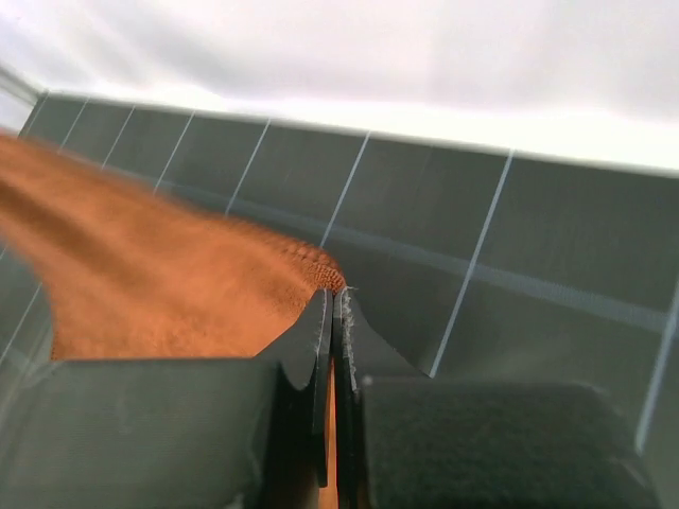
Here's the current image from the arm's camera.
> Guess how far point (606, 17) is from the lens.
roughly 18.6 centimeters
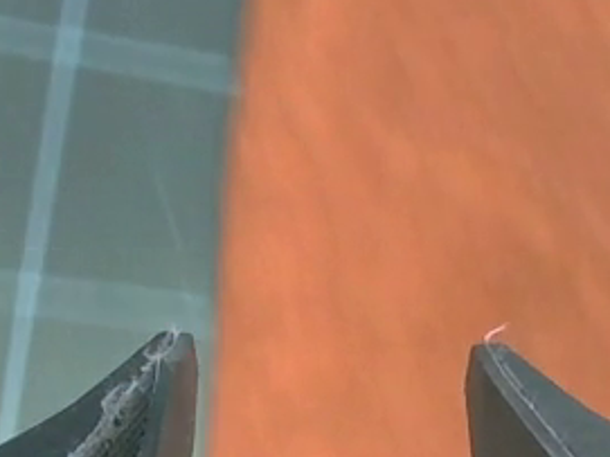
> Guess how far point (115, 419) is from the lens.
roughly 10.8 centimeters
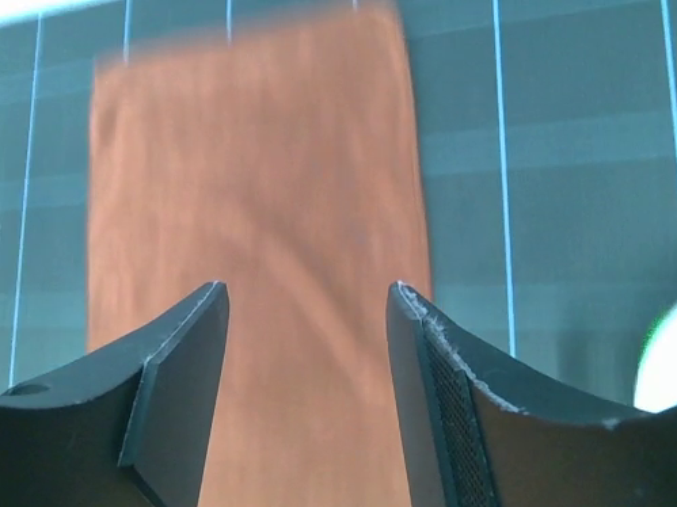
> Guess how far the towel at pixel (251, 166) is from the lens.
roughly 41.7 centimeters
